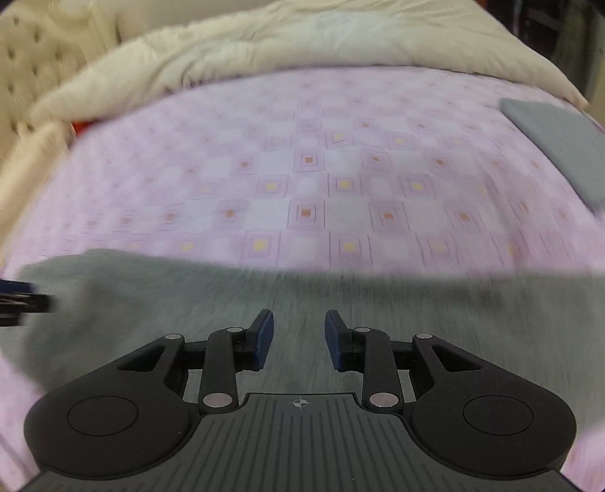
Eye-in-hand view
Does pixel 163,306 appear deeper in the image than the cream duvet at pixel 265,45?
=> no
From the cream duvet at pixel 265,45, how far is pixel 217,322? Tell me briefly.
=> 593 mm or so.
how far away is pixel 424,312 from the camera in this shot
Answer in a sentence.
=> The camera is 194 mm from pixel 424,312.
